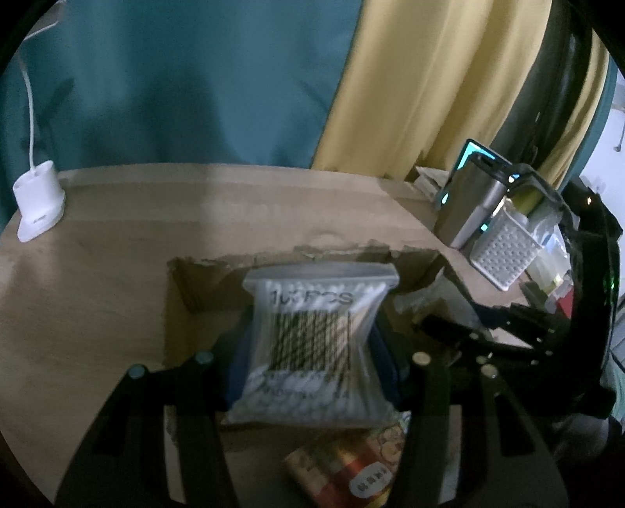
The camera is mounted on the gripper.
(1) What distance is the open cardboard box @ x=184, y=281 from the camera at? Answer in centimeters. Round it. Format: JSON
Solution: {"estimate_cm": 16}
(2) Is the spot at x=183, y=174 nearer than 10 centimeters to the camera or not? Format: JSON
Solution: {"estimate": false}
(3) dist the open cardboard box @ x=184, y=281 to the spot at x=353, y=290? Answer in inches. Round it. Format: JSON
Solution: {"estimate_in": 5}
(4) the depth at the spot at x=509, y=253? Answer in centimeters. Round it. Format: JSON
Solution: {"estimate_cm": 29}
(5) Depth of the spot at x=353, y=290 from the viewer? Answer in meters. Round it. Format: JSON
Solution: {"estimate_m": 0.11}
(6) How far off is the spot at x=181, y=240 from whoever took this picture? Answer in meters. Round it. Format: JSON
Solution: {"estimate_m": 0.25}
